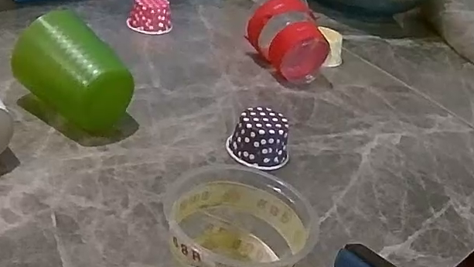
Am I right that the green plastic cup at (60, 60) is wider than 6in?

No

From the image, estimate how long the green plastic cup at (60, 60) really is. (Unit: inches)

Around 4.0in

